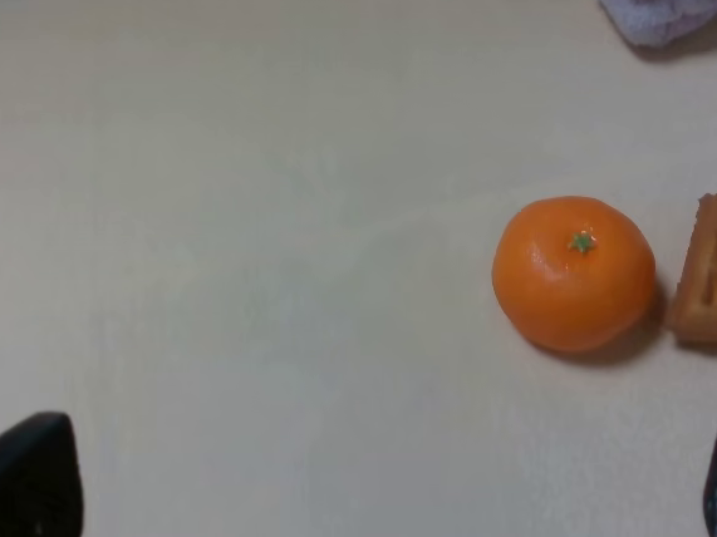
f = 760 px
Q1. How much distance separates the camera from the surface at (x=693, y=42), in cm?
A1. Depth: 48.6 cm.

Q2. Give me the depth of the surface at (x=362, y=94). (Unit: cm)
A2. Approximately 49.8 cm.

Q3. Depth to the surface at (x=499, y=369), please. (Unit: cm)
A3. I'd say 37.3 cm.

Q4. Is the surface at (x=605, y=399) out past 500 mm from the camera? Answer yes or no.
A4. No.

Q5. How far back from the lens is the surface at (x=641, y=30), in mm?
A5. That's 455 mm.

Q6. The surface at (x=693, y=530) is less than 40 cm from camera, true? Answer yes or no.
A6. Yes.

